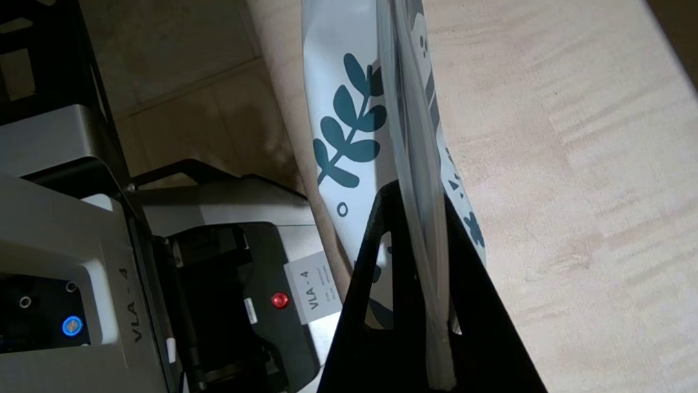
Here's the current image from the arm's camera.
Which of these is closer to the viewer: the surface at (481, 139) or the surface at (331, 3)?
the surface at (331, 3)
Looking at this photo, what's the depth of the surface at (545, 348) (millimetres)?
200 mm
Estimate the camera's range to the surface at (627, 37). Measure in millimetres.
235 mm
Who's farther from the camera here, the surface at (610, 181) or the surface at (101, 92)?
the surface at (101, 92)
